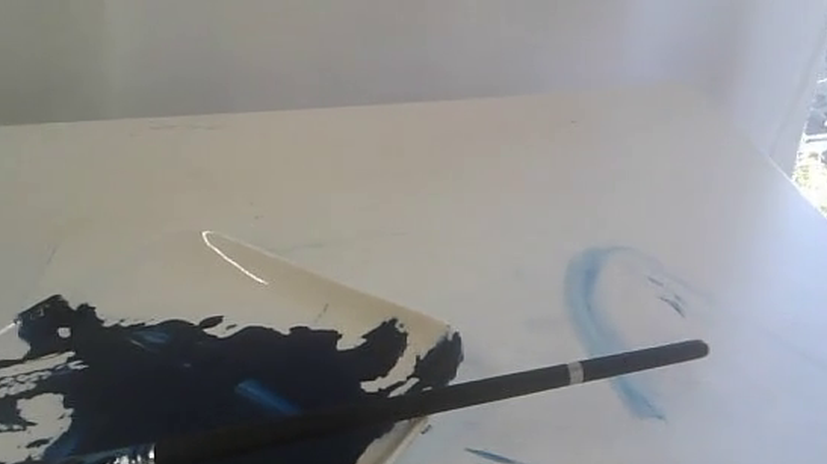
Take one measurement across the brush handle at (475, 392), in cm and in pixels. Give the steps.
True size ≈ 27.8 cm
Edge pixels: (154, 456), (706, 347)
Apparent size = √((706 - 154)² + (456 - 347)²) = 563 px
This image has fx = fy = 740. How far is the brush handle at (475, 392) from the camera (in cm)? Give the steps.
Depth = focal length × true size / apparent size = 740 × 27.8 / 563 = 36.5 cm
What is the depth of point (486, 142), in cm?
61.7
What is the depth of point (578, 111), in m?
0.658
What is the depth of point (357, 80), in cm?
75.4
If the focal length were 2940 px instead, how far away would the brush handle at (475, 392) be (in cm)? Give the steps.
Depth = focal length × true size / apparent size = 2940 × 27.8 / 563 = 145.2 cm
